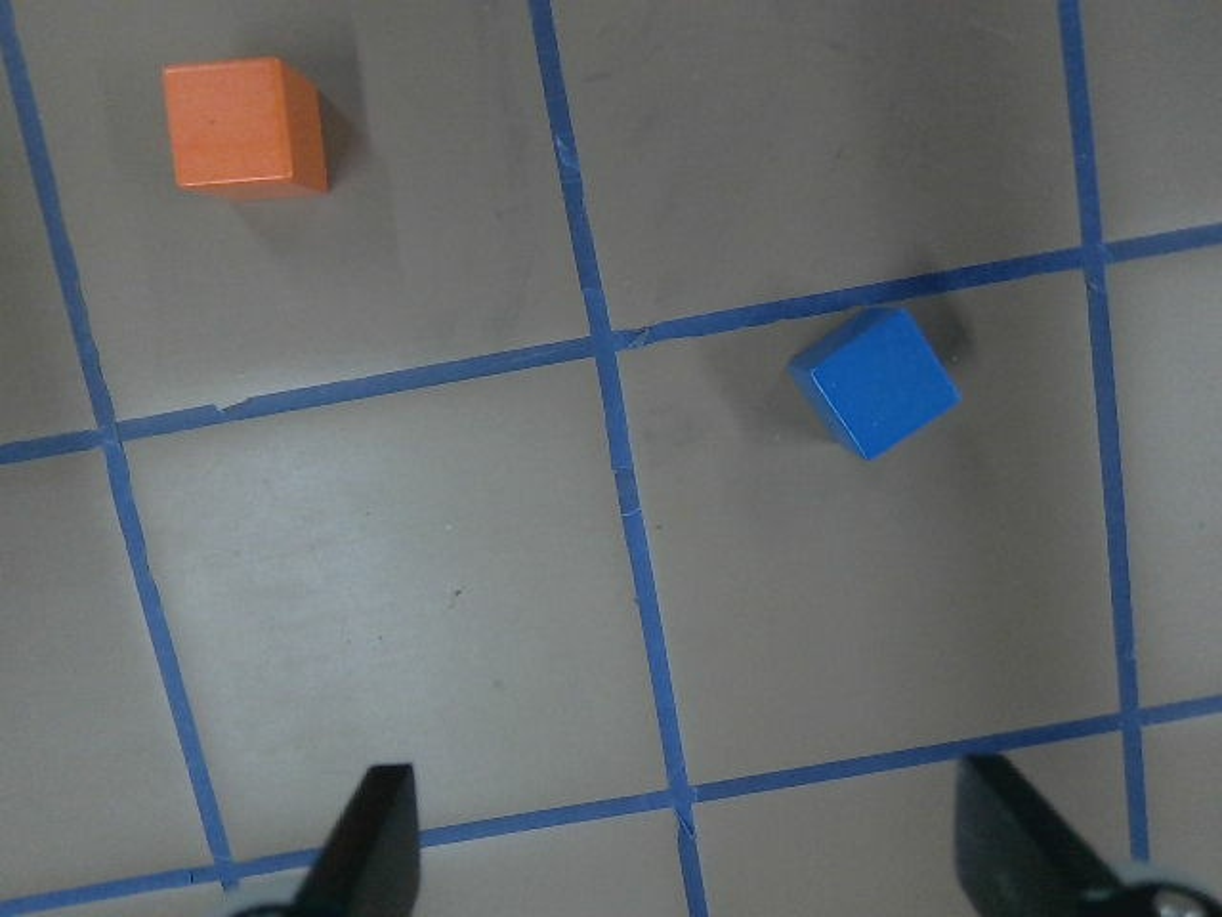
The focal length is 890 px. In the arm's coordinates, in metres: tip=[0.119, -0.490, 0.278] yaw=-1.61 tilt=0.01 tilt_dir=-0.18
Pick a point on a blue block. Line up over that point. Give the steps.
Blue block: at (875, 383)
Spot straight below the gripper: (639, 519)
Error right in the image ~ 0.100 m
Error up in the image ~ 0.066 m
Image right, in the arm's axes = (cos(yaw), sin(yaw)) = (cos(-1.61), sin(-1.61)) = (-0.039, -0.999)
Image up, in the arm's axes = (-sin(yaw), cos(yaw)) = (0.999, -0.039)
Move = error right * image right + error up * image up = 0.100 * (-0.039, -0.999) + 0.066 * (0.999, -0.039) = (0.062, -0.102) m
Target = tip + move = (0.119, -0.490) + (0.062, -0.102) = (0.181, -0.592) m
Distance to move = sqrt(0.062**2 + (-0.102)**2) = 0.119 m
Lined up already (within 0.02 m)? 0.119 >= 0.02, so no
